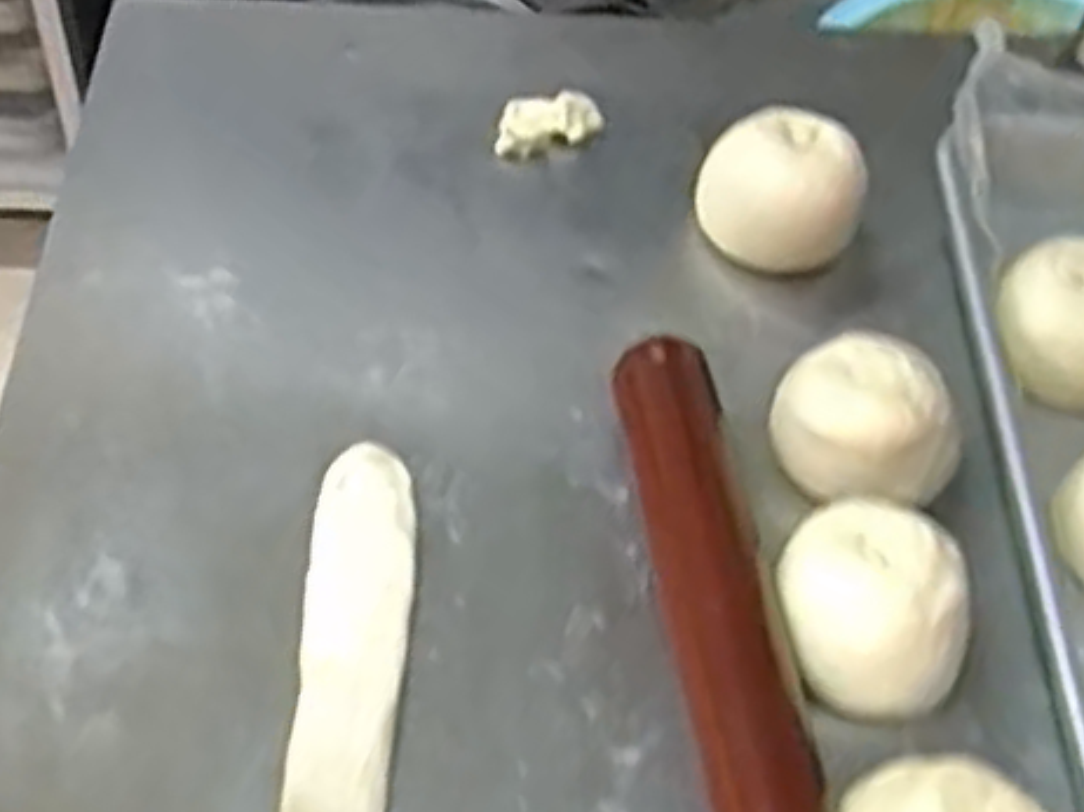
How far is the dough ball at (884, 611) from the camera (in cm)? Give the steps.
Edge pixels: (871, 501), (871, 723)
True size ≈ 8.3 cm
Apparent size = 723 − 501 = 222 px
Focal length ≈ 1420 px
Distance from the camera = focal length × true size ÷ apparent size = 1420 × 8.3 ÷ 222 = 53.1 cm
